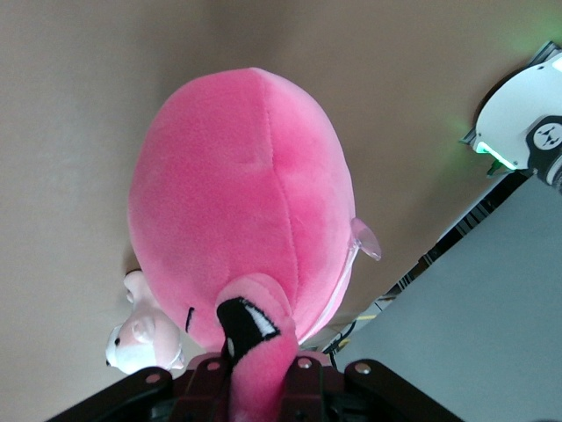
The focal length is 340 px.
Edge to edge, how wide is the toy near (248,235)?
A. 0.12m
B. 0.06m
C. 0.03m
A
please estimate depth for the toy near (248,235)
A. 0.11m
B. 0.16m
C. 0.08m
B
